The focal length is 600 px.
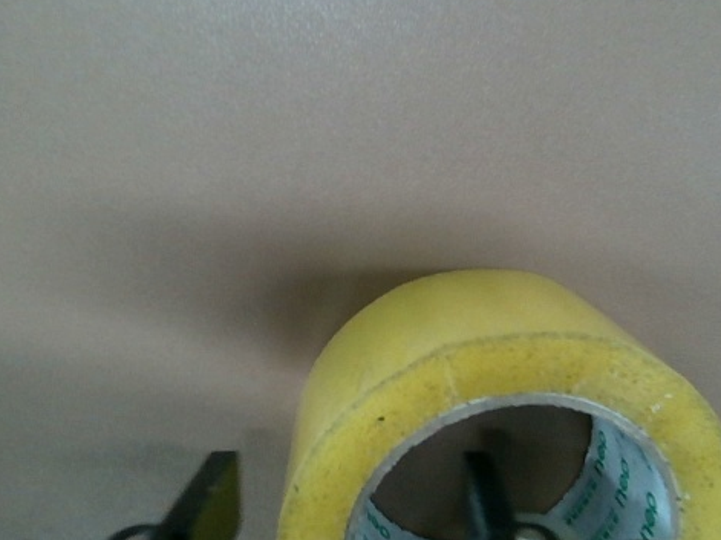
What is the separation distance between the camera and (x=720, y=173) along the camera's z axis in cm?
15.9

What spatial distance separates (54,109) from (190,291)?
0.185 ft

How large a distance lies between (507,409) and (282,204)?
8.9 cm

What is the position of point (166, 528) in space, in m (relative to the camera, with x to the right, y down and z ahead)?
(-0.039, 0.053, 0.123)

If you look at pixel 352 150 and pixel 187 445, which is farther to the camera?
pixel 187 445

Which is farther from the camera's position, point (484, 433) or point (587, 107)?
point (484, 433)

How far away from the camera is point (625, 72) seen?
0.495ft

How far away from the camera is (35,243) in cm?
15.8

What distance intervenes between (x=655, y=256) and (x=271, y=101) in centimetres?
11.4

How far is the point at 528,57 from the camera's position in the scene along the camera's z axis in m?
0.149

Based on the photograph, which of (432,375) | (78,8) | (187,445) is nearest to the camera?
(432,375)

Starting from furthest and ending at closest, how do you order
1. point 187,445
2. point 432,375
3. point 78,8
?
point 187,445, point 78,8, point 432,375

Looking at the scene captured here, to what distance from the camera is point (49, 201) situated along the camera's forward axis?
15.5cm

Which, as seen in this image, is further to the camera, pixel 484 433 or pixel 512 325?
pixel 484 433

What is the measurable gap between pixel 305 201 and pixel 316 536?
8.1cm

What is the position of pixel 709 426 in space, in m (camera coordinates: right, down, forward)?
(0.078, 0.035, 0.128)

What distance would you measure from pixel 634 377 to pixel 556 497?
0.079 metres

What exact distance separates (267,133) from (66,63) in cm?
5.1

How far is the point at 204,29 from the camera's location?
0.145 meters

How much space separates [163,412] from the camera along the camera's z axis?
0.564ft

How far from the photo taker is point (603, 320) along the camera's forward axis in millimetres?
143

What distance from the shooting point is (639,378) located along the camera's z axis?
0.125 meters

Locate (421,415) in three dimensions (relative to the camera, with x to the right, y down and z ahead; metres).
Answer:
(0.013, 0.030, 0.124)
